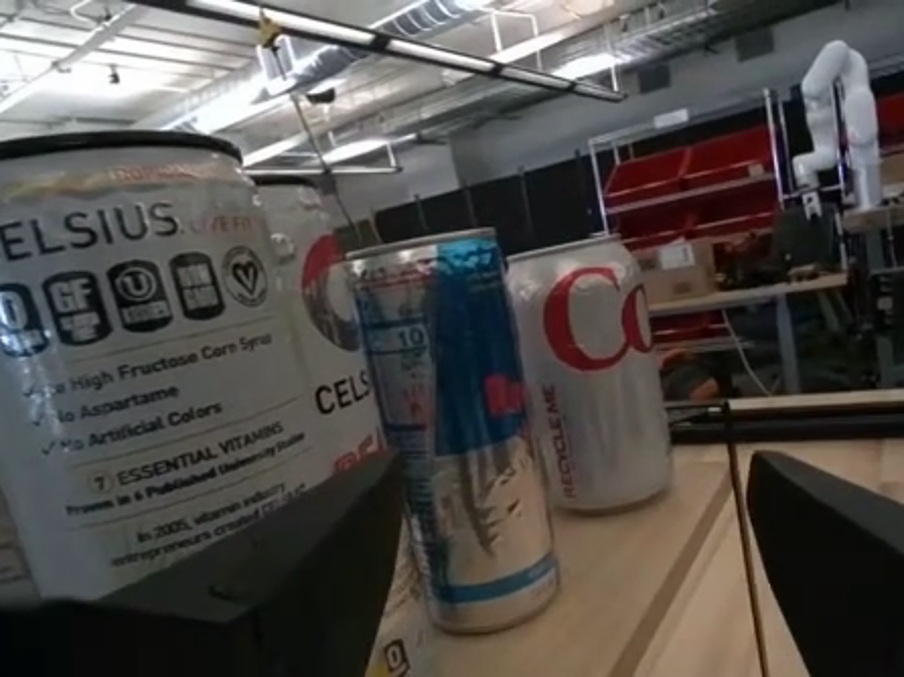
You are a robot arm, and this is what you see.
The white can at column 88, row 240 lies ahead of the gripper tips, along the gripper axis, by 27 mm.
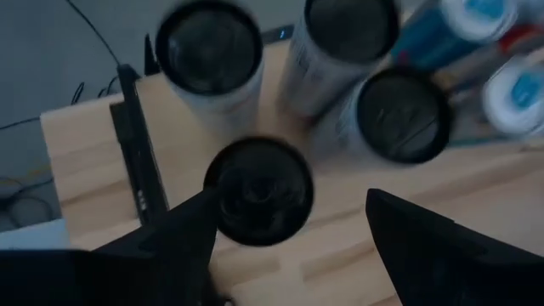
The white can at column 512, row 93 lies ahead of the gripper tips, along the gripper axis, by 82 mm.
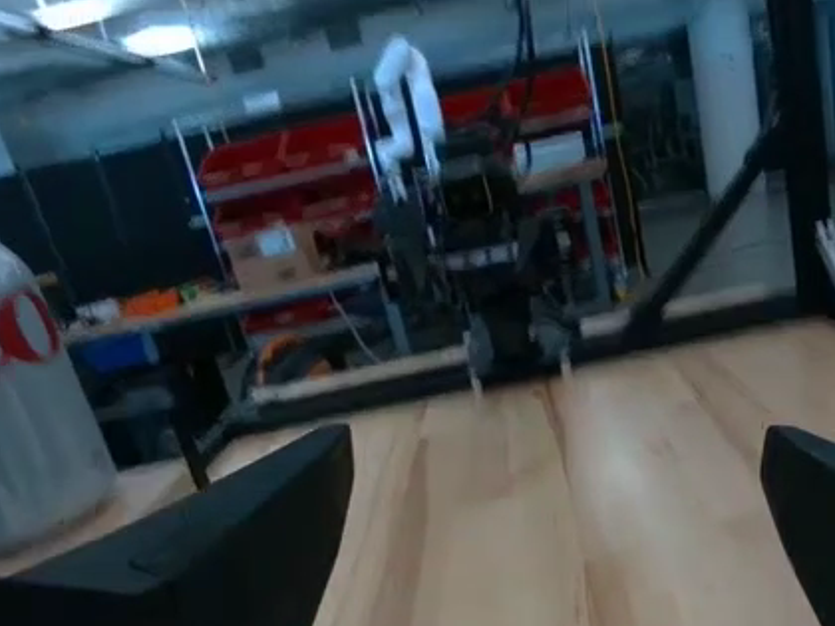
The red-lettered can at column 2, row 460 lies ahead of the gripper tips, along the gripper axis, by 121 mm.
